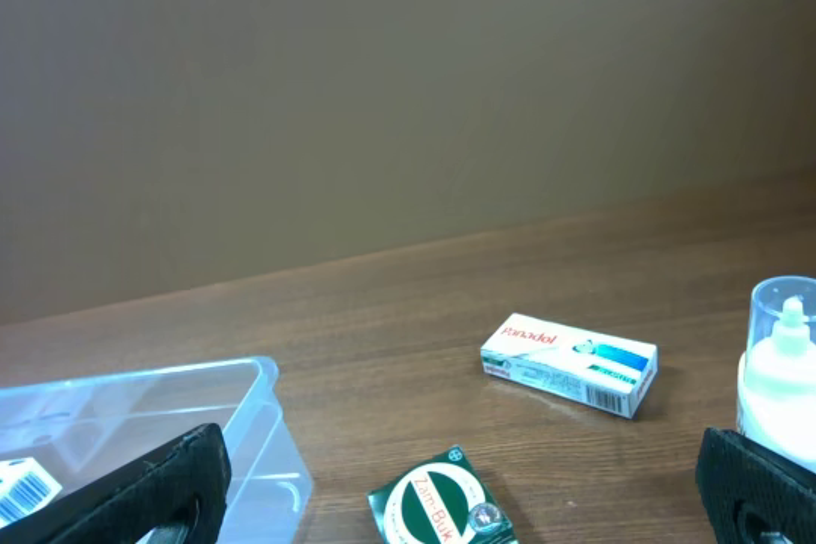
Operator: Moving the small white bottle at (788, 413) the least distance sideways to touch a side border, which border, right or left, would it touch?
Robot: Right.
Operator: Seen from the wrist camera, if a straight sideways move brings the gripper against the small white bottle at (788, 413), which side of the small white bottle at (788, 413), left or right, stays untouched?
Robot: Right.
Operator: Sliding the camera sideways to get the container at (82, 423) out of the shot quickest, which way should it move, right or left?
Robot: Right.
